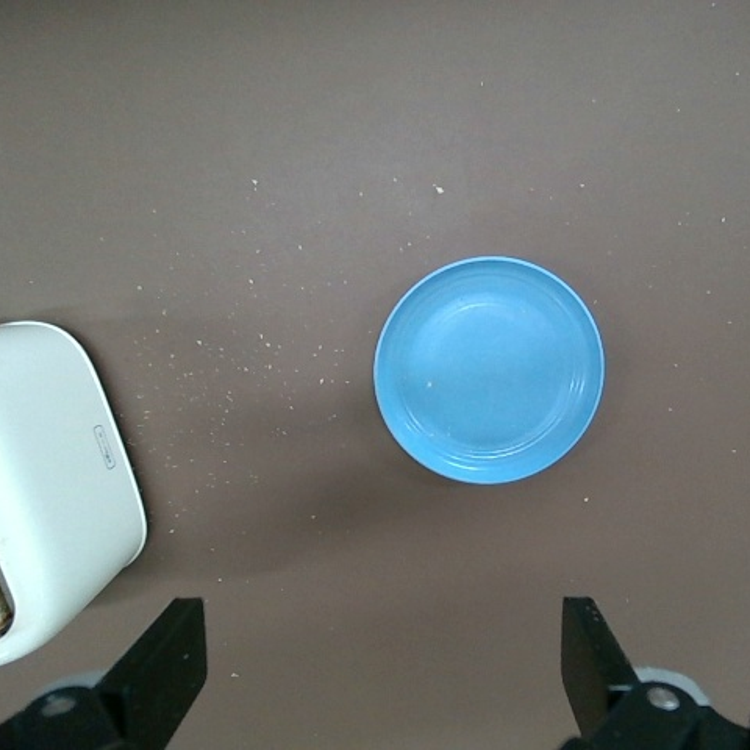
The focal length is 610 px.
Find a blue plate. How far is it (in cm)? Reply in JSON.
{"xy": [489, 350], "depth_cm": 53.1}
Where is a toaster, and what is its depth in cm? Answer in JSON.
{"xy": [14, 410], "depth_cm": 40.1}
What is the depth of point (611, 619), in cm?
59.1
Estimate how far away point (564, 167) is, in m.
0.513
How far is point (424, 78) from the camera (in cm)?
49.5
